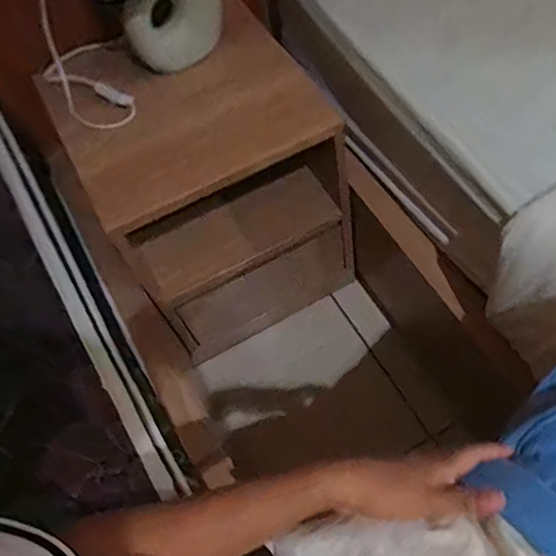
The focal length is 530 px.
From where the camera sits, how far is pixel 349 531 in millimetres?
393

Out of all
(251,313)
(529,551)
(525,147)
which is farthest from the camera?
(251,313)

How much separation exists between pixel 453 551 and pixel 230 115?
0.709 m

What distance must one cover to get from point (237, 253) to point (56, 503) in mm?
558

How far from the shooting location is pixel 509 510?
1.220 ft

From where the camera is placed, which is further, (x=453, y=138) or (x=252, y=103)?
(x=252, y=103)

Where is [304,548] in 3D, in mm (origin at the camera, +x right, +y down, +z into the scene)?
(21, 219, 404)

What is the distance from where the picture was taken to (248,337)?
117.8 centimetres

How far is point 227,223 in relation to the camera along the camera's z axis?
1.003 metres

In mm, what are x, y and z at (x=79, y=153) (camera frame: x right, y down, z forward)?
(-288, -178, 859)

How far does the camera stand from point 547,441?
389 millimetres

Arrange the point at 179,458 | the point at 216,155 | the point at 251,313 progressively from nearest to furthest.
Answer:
the point at 179,458 → the point at 216,155 → the point at 251,313

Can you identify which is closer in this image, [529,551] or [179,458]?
[529,551]

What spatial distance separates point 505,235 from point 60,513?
1.951 ft

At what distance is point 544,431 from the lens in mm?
397

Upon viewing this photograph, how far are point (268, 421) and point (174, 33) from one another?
2.305 ft

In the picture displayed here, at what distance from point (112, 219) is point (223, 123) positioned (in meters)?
0.220

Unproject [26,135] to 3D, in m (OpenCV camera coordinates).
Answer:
(-0.354, -0.197, 0.844)

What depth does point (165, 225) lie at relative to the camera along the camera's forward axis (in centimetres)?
98.8

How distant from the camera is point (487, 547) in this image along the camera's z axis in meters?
0.342

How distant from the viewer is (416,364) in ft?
3.149

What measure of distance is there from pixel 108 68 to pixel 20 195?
410 mm

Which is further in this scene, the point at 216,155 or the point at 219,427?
the point at 219,427
